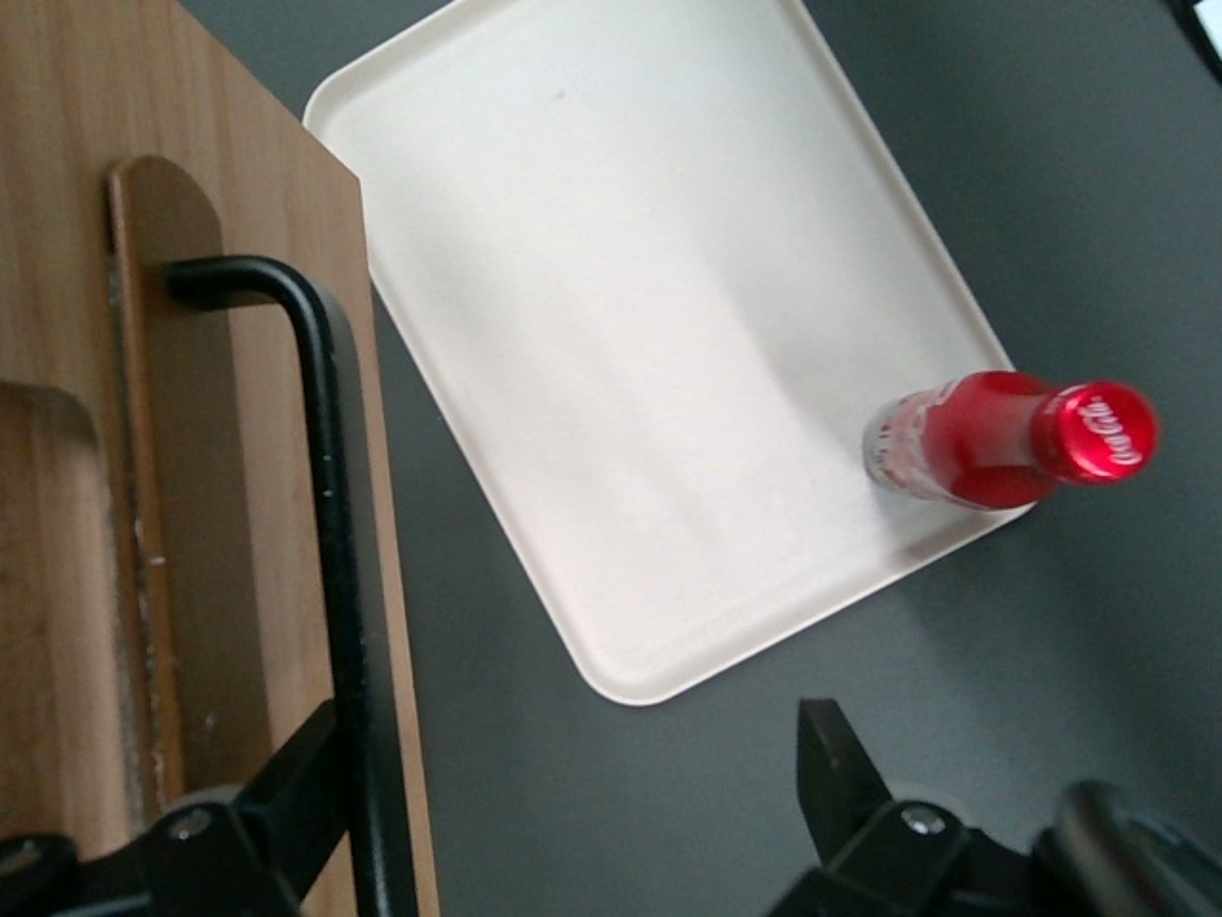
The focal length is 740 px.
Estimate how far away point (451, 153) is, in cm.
41.0
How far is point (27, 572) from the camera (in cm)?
11.9
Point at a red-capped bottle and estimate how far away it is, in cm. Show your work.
Position in the image: (990, 440)
Edges: (1011, 373), (1011, 507)
Size in the image = 507 - 373 = 134 px
Real size ≈ 4.8 cm
Depth = focal length · real size / size in the image = 740 · 4.8 / 134 = 26.5 cm
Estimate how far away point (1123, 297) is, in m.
0.38
